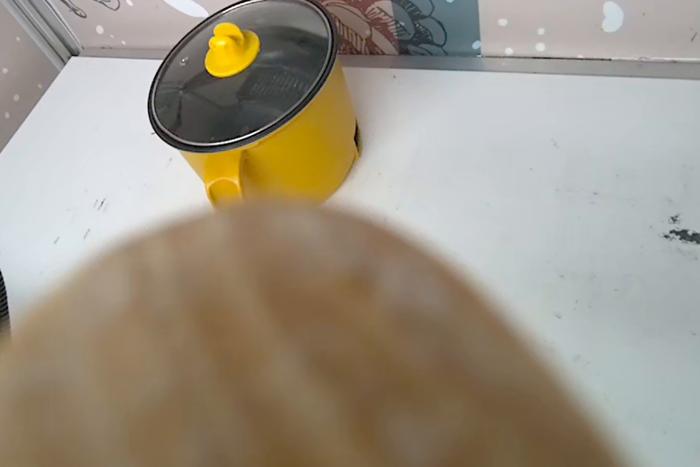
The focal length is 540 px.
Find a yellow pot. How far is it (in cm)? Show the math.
Pixel: (248, 105)
Endpoints: (154, 129), (346, 86)
Size in the image = sqrt((346 - 154)^2 + (129 - 86)^2) = 197 px
Real size: about 16.2 cm
Distance = focal length * real size / size in the image = 540 * 16.2 / 197 = 44.4 cm
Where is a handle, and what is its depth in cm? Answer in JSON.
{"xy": [222, 165], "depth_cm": 40.6}
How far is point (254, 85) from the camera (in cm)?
43.0
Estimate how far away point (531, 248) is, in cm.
41.2
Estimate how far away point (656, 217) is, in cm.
39.2
